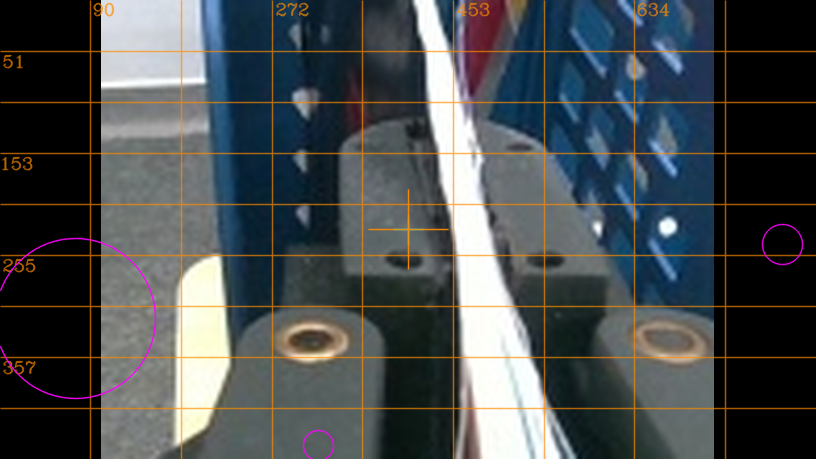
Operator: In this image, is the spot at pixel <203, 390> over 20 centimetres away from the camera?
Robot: yes
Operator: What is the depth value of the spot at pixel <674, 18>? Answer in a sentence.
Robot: The depth is 17.3 centimetres.
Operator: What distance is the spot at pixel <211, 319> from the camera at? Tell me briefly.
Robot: Close to 44.4 centimetres.
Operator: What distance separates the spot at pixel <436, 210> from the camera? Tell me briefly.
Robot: Looks like 9.3 centimetres.
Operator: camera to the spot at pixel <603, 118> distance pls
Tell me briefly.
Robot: 20.6 centimetres or so.
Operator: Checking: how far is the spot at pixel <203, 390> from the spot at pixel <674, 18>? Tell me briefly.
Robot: About 30.1 centimetres apart.
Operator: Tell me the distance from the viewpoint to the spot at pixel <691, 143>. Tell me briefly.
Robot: About 16.6 centimetres.
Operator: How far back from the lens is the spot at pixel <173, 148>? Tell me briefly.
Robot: Roughly 158.5 centimetres from the viewpoint.
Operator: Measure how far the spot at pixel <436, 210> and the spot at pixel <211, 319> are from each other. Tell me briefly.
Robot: Around 36.8 centimetres, point to point.
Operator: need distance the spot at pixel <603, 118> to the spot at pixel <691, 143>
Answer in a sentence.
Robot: My estimate is 4.2 centimetres.
